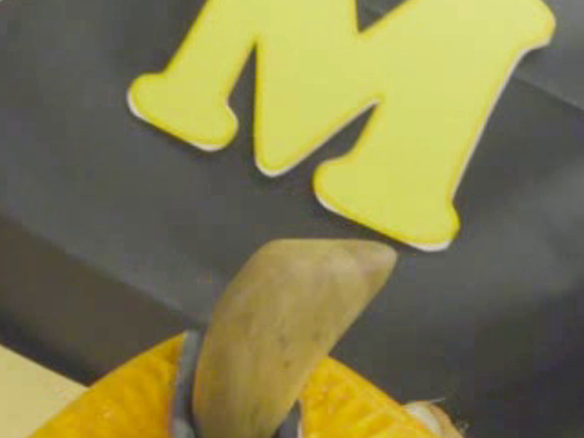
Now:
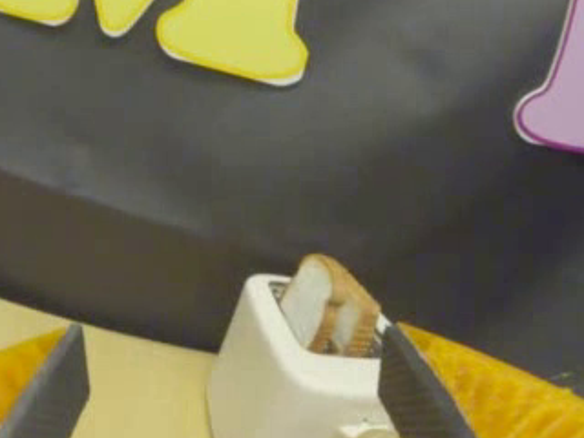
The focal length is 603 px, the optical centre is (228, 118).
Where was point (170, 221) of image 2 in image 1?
hidden
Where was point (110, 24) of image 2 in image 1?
[266, 162]
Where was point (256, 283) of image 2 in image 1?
hidden
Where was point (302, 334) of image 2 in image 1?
out of view
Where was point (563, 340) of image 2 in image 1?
out of view
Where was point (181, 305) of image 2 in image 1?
hidden
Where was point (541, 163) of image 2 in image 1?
out of view
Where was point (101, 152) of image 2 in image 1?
[229, 285]
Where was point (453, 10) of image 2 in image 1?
out of view
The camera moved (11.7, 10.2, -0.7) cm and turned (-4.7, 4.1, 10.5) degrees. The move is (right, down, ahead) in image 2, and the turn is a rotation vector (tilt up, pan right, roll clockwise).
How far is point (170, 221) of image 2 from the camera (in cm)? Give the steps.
Same point in image 1: hidden, so can't triangulate
Depth by eye: about 59.1 cm
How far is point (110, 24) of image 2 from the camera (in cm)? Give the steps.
Same point in image 1: (266, 162)
Lens distortion: too large to triangulate
Depth by eye: about 59.3 cm
